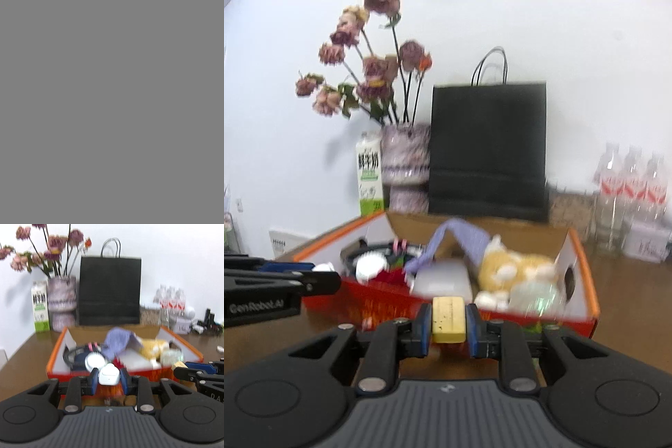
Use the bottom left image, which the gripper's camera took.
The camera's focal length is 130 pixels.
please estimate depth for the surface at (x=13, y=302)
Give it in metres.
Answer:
It's 0.557 m away.
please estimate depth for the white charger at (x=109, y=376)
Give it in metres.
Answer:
It's 0.125 m away.
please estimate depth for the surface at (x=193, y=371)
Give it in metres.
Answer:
It's 0.141 m away.
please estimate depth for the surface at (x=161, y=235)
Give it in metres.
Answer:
It's 0.505 m away.
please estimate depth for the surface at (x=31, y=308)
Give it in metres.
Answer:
It's 0.588 m away.
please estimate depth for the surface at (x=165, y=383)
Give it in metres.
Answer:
It's 0.086 m away.
